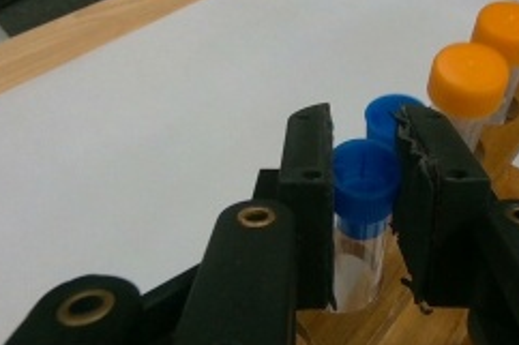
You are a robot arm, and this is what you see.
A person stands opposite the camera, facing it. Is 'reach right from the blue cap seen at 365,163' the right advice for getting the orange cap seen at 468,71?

no

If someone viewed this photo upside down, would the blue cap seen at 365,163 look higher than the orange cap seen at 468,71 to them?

yes

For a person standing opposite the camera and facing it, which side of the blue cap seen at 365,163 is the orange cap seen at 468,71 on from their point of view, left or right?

left

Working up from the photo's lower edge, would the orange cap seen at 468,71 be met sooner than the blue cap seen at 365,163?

no

